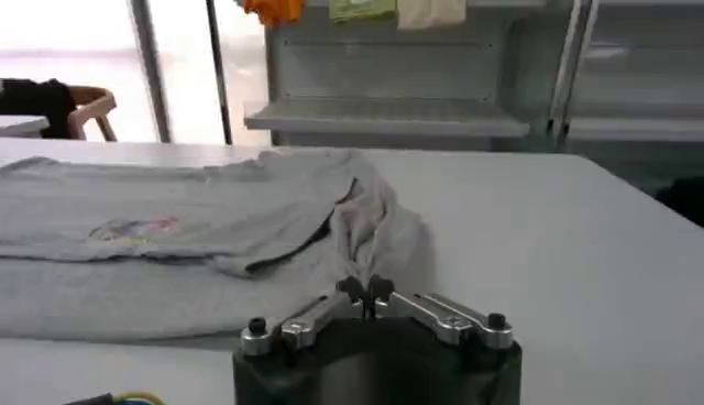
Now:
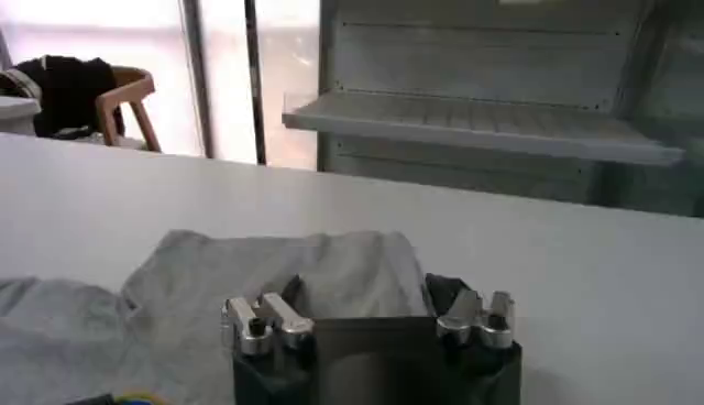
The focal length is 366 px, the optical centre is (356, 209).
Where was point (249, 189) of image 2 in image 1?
[246, 155]
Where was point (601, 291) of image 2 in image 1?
[426, 176]
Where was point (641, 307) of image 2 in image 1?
[440, 180]
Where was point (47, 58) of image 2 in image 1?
[4, 81]
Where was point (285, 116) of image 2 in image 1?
[246, 119]
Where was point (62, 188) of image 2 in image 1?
[129, 162]
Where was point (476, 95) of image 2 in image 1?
[397, 95]
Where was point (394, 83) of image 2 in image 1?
[331, 89]
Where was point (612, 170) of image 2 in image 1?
[500, 145]
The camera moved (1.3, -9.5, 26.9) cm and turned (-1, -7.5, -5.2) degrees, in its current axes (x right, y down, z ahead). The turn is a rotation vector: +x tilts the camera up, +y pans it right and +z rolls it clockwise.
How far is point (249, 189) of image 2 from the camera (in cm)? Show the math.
Match in image 1: (246, 155)
Lens distortion: small
With the camera's turn undone = (246, 155) rotated by (1, 7.5, 5.2) degrees = (302, 143)
Disparity in x = 302 − 249 = 53 px
Pixels from centre = 302 − 356 = -54 px
Depth = (focal length × move right − pixels from centre × move ahead) ÷ disparity = (366 × 1.3 − (-54) × 26.9) ÷ 53 = (475.8 − (-1452.6)) ÷ 53 = 1928.4 ÷ 53 = 36.4 cm
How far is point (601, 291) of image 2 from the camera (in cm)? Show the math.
Match in image 1: (426, 176)
Lens distortion: small
With the camera's turn undone = (426, 176) rotated by (1, 7.5, 5.2) degrees = (480, 177)
Disparity in x = 480 − 601 = -121 px
Pixels from centre = 480 − 356 = 124 px
Depth = (focal length × move right − pixels from centre × move ahead) ÷ disparity = (366 × 1.3 − 124 × 26.9) ÷ (-121) = (475.8 − 3335.6) ÷ (-121) = -2859.8 ÷ (-121) = 23.6 cm
